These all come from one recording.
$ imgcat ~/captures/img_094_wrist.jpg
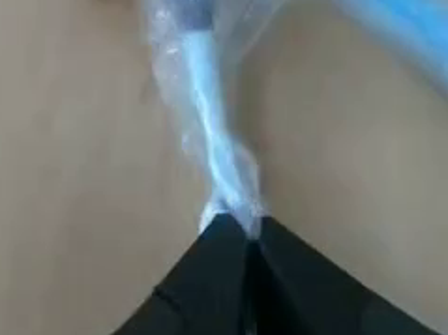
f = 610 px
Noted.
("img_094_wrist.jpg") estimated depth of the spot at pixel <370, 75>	13.6cm
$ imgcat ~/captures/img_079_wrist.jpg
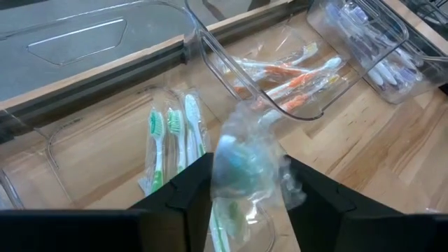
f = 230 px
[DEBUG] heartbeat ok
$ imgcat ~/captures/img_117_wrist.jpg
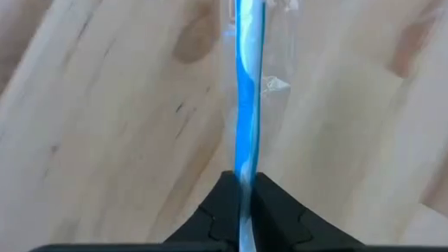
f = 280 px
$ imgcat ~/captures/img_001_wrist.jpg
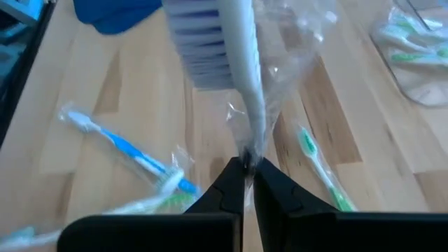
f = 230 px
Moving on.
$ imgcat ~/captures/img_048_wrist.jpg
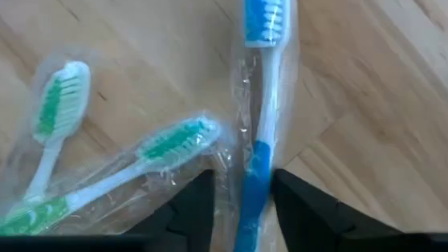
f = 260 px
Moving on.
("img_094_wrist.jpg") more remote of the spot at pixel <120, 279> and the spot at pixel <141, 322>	The spot at pixel <120, 279>
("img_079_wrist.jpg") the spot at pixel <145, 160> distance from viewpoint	23.0cm
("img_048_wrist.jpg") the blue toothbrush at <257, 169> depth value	9.7cm
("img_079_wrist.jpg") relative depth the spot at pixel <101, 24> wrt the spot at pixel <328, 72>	-5.0cm
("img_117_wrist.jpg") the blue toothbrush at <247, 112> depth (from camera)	9.6cm
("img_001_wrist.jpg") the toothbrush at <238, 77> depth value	7.6cm
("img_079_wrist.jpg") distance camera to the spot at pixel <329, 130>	31.9cm
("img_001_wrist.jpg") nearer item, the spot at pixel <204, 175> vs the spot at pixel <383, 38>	The spot at pixel <204, 175>
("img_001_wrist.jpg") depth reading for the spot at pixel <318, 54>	30.7cm
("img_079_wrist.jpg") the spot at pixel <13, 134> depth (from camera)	20.9cm
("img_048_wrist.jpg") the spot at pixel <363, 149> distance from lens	10.1cm
